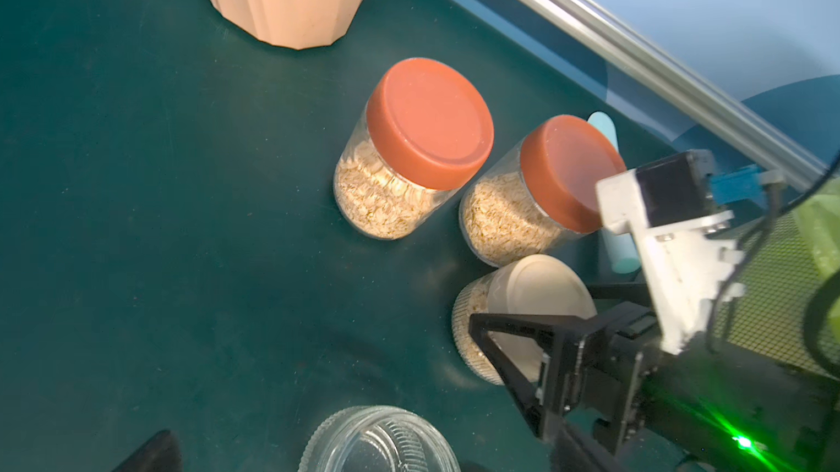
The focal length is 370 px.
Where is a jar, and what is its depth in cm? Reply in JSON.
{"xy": [423, 138], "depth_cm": 20.8}
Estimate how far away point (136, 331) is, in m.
0.223
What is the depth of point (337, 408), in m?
0.246
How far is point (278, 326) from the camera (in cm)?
25.2
